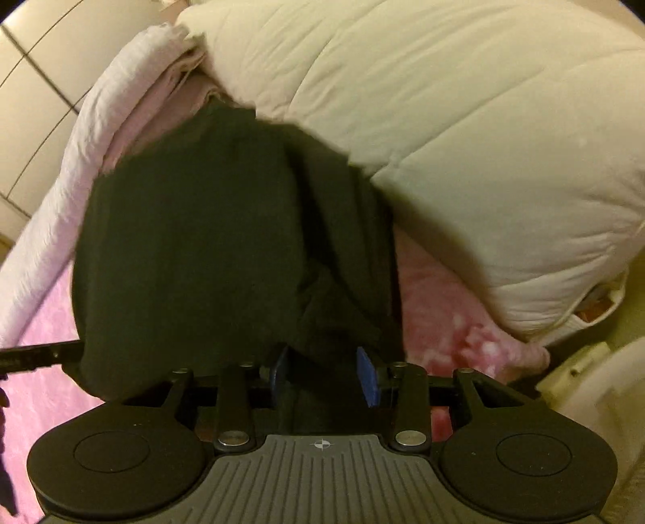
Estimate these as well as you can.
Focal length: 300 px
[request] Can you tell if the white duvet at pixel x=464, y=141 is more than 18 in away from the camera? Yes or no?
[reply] No
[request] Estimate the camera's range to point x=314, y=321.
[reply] Approximately 5.6 in
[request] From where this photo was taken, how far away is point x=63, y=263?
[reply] Approximately 27.0 in
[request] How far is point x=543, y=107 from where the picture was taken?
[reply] Approximately 4.9 in
